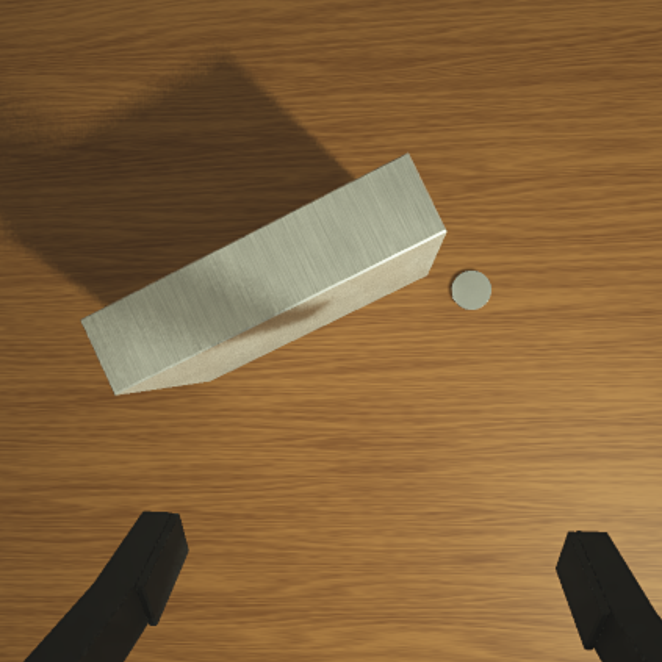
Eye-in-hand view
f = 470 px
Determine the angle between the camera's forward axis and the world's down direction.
Roughly 8 degrees.
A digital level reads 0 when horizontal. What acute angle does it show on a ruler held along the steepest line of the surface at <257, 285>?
Roughly 0 degrees.
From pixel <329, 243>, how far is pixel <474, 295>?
Roughly 12.4 cm.
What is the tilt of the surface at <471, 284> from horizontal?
Roughly 0 degrees.
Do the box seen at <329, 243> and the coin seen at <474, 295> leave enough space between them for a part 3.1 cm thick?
No.
